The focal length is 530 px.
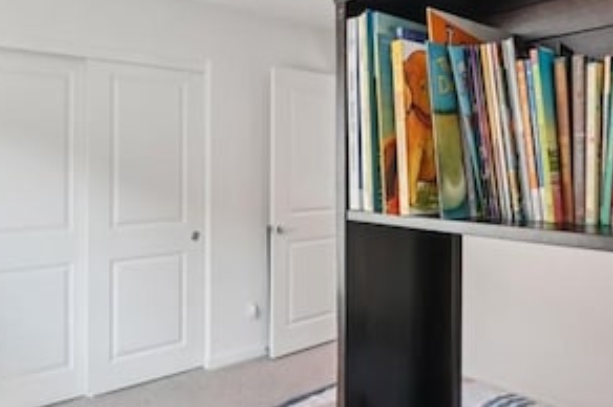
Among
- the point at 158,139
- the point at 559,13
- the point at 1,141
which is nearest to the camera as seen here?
the point at 559,13

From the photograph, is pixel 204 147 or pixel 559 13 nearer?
pixel 559 13

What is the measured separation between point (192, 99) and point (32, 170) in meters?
1.08

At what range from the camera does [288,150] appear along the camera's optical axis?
380 centimetres

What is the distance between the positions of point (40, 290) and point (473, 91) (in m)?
2.79

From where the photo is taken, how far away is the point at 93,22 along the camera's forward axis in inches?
115

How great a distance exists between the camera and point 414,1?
94 centimetres

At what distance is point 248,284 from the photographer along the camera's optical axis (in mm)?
3752

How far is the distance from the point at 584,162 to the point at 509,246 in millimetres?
2542

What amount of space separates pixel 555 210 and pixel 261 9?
10.5ft

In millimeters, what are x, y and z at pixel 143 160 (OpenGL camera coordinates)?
(-1018, 273, -3215)

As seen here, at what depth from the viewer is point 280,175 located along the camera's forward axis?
375 centimetres

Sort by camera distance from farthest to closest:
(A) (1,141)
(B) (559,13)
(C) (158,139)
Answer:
(C) (158,139) → (A) (1,141) → (B) (559,13)

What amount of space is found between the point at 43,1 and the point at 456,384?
9.20ft

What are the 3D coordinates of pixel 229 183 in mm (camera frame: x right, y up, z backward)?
(-539, 144, -3603)

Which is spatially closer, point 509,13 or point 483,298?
point 509,13

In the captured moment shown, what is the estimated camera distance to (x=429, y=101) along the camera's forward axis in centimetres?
81

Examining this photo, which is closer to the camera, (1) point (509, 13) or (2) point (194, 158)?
(1) point (509, 13)

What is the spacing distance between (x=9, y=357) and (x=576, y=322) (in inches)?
118

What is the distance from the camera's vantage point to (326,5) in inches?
138

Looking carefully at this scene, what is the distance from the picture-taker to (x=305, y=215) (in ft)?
12.9

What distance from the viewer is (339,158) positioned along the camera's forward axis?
91cm

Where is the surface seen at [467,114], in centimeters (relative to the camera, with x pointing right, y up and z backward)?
(24, 14, -80)
